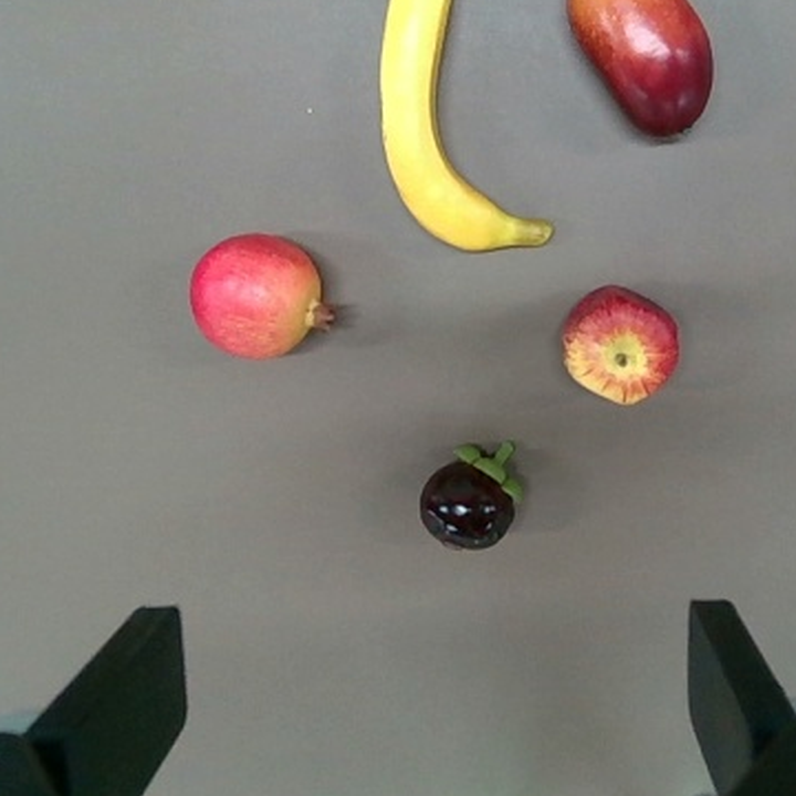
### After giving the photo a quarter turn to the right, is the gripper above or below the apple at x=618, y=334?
above

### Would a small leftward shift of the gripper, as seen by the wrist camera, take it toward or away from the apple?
away from

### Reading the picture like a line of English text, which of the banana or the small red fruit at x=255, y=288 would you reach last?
the banana

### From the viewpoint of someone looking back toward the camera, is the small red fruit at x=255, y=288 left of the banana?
no

